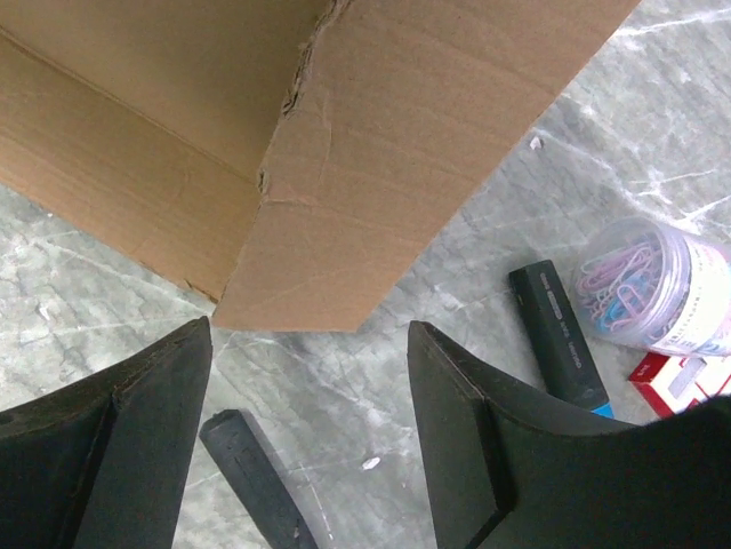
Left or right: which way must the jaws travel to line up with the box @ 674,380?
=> Right, as far as I can tell.
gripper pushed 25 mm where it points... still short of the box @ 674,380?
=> Yep
